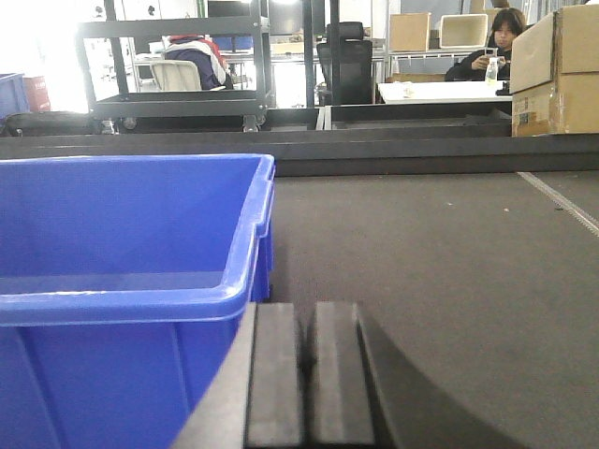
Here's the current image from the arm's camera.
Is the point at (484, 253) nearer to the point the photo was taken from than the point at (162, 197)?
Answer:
No
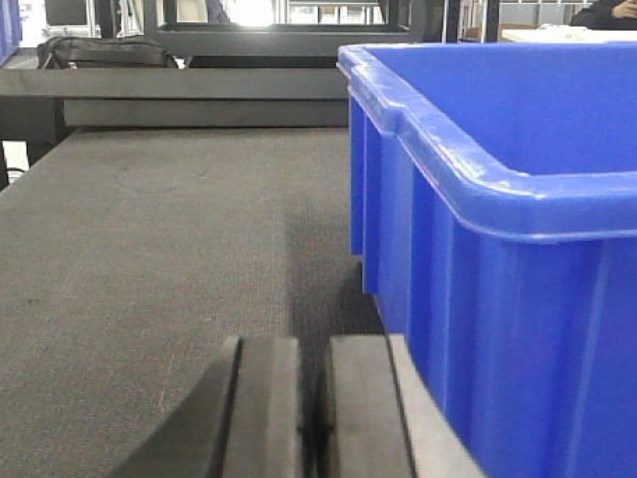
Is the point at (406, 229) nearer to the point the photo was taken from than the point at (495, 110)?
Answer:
Yes
